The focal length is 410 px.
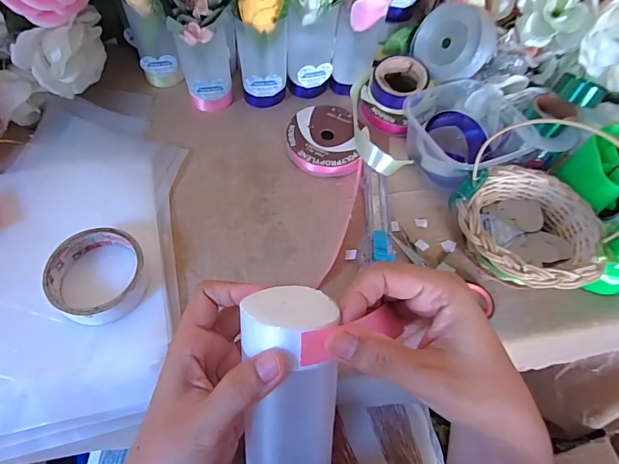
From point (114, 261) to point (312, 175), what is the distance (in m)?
0.231

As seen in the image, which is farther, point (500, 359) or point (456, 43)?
point (456, 43)

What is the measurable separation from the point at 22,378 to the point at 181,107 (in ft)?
1.131

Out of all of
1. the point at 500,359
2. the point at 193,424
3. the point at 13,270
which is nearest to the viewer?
the point at 193,424

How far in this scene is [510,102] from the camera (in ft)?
1.588

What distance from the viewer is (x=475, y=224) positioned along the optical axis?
1.274ft

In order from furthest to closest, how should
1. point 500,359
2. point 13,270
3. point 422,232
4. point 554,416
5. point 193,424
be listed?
point 554,416 → point 422,232 → point 13,270 → point 500,359 → point 193,424

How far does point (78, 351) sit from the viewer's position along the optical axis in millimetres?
327

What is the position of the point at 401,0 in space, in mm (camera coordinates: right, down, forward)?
(112, -284, 510)

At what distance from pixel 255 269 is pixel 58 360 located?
186 mm

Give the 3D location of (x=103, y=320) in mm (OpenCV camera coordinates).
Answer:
(-182, 78, 345)

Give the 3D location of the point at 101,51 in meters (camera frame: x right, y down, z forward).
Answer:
(-0.244, -0.212, 0.459)

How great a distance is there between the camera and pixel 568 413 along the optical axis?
673mm

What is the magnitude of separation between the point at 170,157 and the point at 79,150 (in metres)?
0.105

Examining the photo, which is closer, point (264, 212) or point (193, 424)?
point (193, 424)

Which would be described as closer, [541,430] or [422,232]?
[541,430]

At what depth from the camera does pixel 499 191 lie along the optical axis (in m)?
0.442

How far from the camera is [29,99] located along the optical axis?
0.434 meters

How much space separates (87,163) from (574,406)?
77.9cm

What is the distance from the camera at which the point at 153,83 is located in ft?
1.731

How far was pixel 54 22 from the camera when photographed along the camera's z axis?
0.396m

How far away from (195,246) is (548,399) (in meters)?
0.638

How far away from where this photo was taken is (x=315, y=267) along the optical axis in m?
0.404
